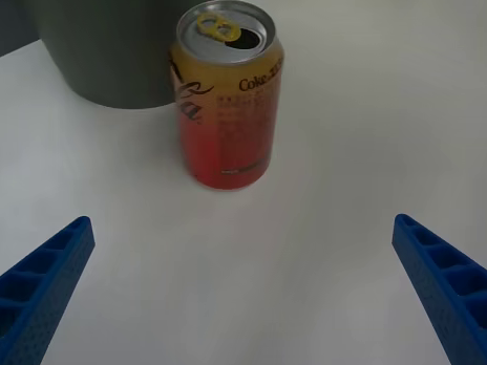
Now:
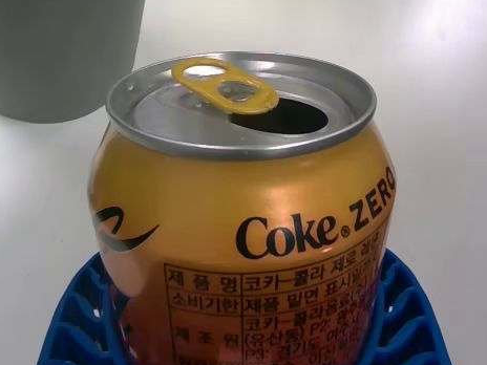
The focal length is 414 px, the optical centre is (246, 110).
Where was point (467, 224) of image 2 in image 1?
out of view
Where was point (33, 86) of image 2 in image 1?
[111, 33]
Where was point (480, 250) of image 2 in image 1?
out of view
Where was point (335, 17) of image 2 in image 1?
[453, 28]
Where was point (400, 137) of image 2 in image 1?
out of view
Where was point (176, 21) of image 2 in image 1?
hidden
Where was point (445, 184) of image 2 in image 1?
out of view
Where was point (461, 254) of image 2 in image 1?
out of view
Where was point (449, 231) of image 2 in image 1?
out of view
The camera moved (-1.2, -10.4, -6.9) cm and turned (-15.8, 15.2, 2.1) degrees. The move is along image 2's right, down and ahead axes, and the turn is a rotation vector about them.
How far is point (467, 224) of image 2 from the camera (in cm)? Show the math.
Match in image 1: out of view, so can't triangulate
Depth by eye ≈ 43.9 cm
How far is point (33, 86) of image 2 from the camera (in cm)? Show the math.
Match in image 1: (111, 33)
Lens distortion: small
With the camera's turn undone = (111, 33) rotated by (15.8, -15.2, -2.1) degrees = (-56, -109)
Parallax in y = -109 − 86 = -195 px
Pixels from centre = -109 − 110 = -219 px
Depth = (focal length × move down − pixels from centre × move ahead) / parallax = (414 × (-10.4) − (-219) × (-6.9)) / (-195) = (-4305.6 − 1511.1) / (-195) = -5816.7 / (-195) = 29.8 cm
